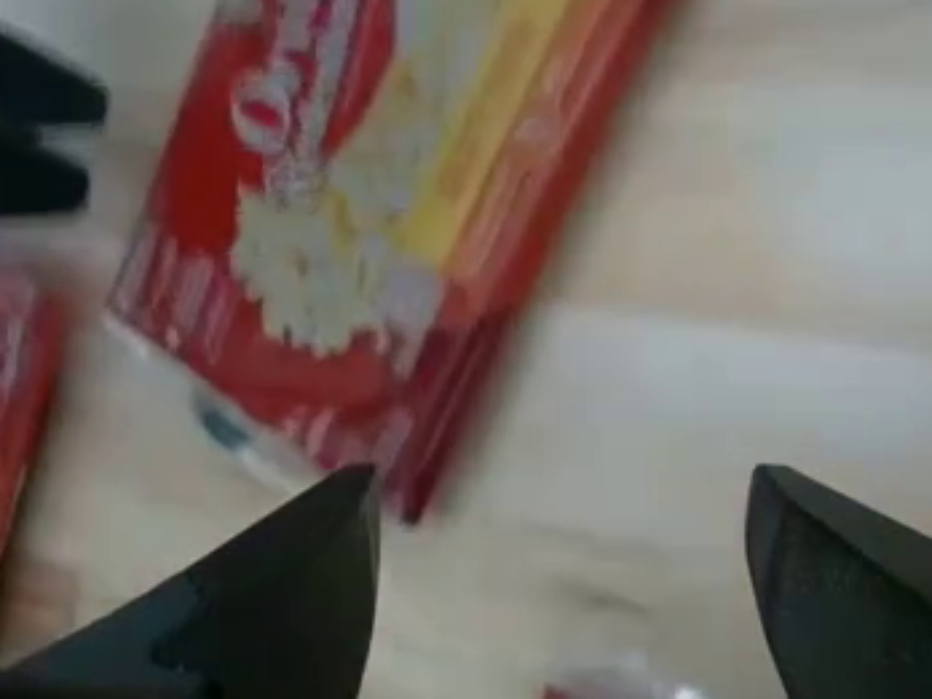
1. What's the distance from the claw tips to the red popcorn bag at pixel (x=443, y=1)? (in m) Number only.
0.091
